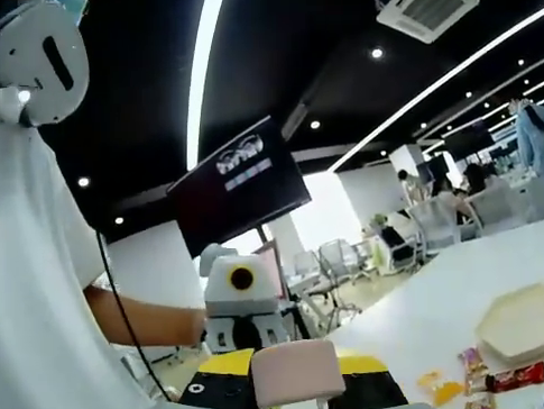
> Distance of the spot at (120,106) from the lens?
1.962 m
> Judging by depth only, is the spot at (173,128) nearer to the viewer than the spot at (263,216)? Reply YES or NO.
NO
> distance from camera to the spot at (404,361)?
0.321 m
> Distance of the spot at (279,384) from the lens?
0.059 m
